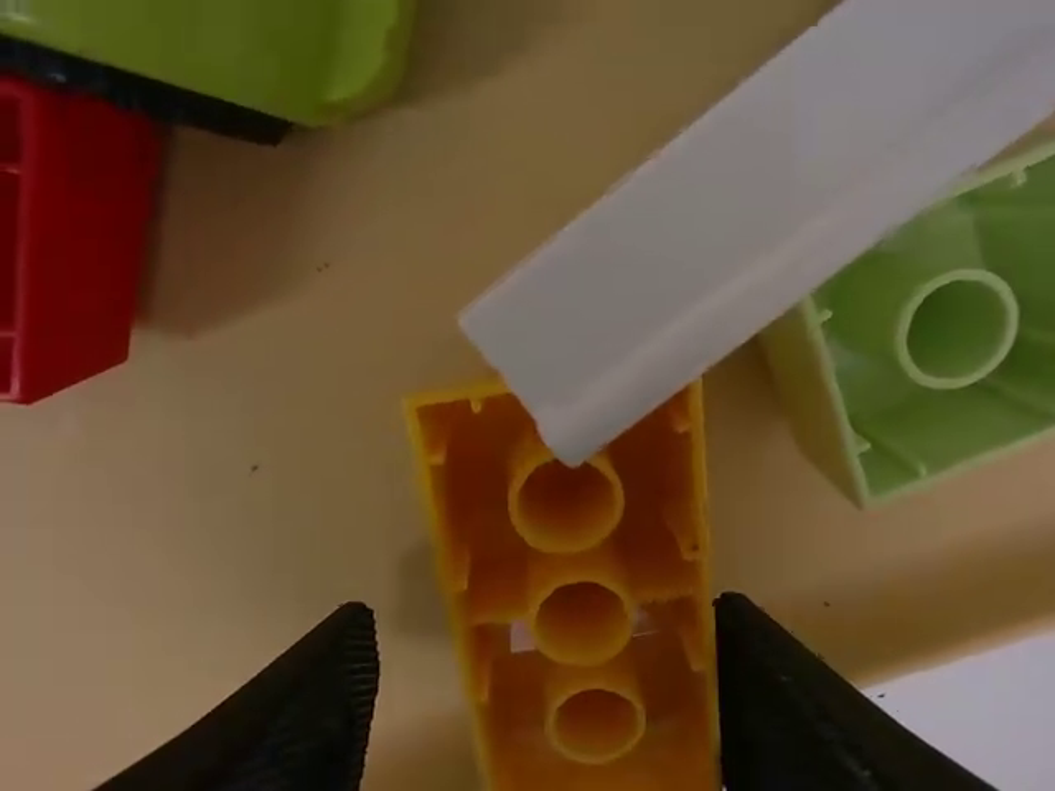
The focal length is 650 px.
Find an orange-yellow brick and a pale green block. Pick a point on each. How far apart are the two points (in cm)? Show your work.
Orange-yellow brick: at (581, 627), depth ≈ 8.3 cm
Pale green block: at (973, 353), depth ≈ 7.3 cm
Difference across the image ≈ 5.6 cm
Depth difference = 8.3 - 7.3 = 1.0 cm
Total distance = √(difference across the image² + depth difference²) = √(5.6² + 1.0²) = 5.7 cm
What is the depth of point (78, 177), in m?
0.069
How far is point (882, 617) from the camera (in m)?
0.104
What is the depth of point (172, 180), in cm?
8.5
